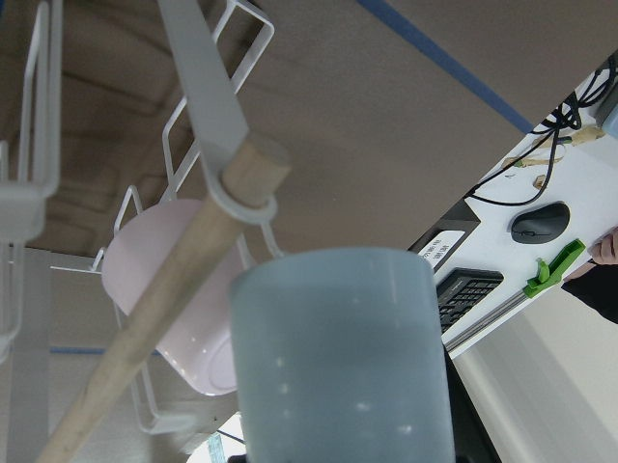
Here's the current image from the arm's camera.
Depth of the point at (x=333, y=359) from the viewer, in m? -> about 0.117 m
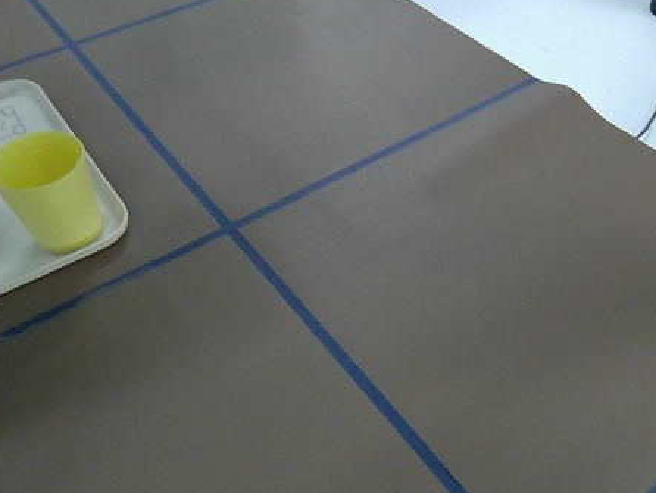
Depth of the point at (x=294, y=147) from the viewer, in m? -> about 0.713 m
